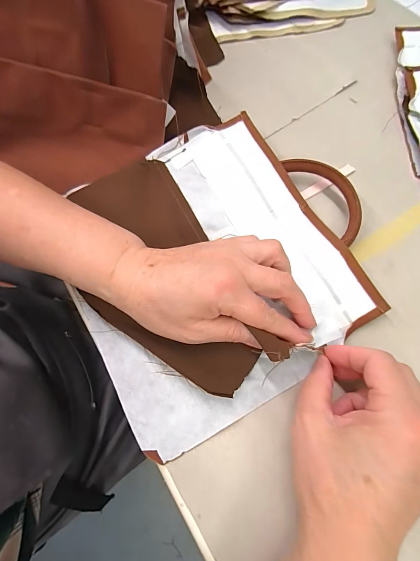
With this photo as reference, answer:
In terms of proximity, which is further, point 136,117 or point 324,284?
point 136,117

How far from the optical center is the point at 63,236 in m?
0.214

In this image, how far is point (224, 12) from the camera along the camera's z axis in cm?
39.1

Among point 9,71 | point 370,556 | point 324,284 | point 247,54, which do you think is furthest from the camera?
point 247,54

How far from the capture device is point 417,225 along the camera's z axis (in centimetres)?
27.7

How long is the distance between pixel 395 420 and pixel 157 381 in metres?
0.160

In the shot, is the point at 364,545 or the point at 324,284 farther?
the point at 324,284

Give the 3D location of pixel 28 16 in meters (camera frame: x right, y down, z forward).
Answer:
(-0.148, -0.216, 0.256)

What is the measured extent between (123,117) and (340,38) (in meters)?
0.318

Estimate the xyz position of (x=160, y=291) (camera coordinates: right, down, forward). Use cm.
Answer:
(-3.2, 0.7, 20.0)

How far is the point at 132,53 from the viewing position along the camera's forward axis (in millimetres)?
306

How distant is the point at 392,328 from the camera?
239 mm

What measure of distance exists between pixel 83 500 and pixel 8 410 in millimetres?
227

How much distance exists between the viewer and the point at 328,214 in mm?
294

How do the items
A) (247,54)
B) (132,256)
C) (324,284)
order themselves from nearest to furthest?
(132,256) < (324,284) < (247,54)

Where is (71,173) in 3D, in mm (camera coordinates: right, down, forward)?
(-139, -108, 310)

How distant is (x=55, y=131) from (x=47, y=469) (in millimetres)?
294

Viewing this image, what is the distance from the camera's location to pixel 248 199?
0.277m

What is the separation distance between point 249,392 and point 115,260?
140mm

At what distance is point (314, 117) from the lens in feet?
1.112

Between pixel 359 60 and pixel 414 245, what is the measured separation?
0.848ft

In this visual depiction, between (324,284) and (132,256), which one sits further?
(324,284)

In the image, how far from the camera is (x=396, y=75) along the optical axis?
0.345m
